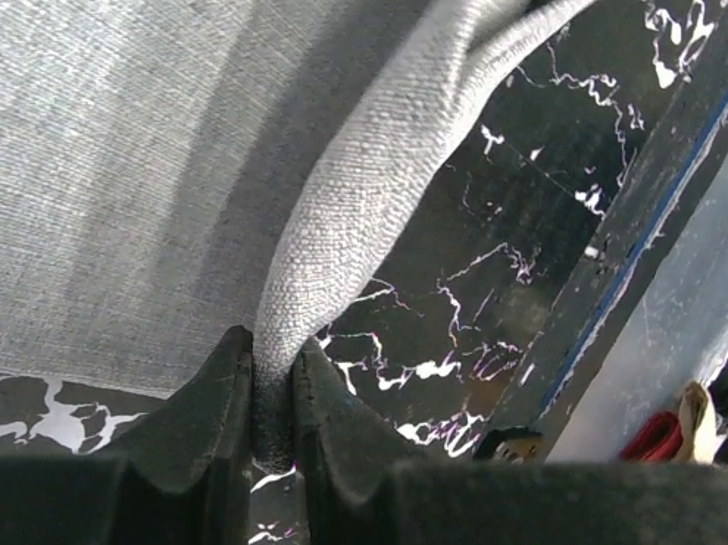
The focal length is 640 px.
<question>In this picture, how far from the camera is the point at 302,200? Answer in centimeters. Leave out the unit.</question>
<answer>14.2</answer>
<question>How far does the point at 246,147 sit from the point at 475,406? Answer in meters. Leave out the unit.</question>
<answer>0.224</answer>
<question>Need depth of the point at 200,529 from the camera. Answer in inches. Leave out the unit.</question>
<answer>2.4</answer>
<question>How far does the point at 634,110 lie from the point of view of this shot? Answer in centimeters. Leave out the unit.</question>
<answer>30.3</answer>
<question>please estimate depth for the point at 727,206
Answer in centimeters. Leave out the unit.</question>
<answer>48.7</answer>
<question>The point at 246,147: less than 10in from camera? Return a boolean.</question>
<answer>true</answer>
